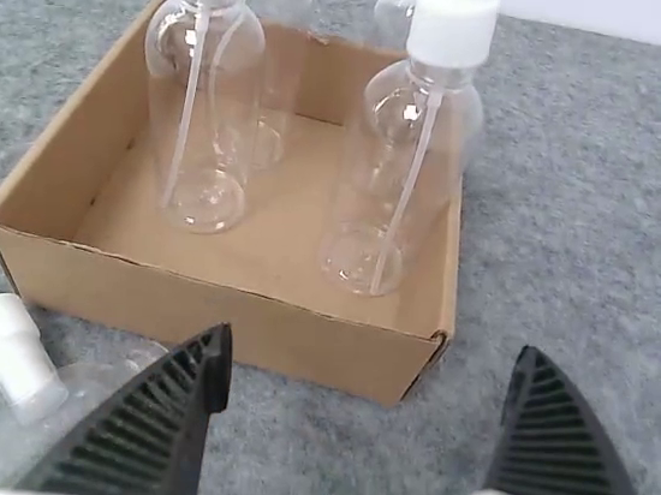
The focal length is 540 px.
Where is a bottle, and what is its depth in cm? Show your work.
Position in the image: (206, 43)
Edges: (149, 87), (260, 87)
Size in pixels = 260 - 149 = 111 px
True size ≈ 4.1 cm
Distance = focal length · true size / size in pixels = 540 · 4.1 / 111 = 19.9 cm
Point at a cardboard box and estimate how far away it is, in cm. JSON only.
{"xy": [79, 218], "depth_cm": 23.8}
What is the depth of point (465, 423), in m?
0.207
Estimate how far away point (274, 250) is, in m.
0.248
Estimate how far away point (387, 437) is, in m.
0.200
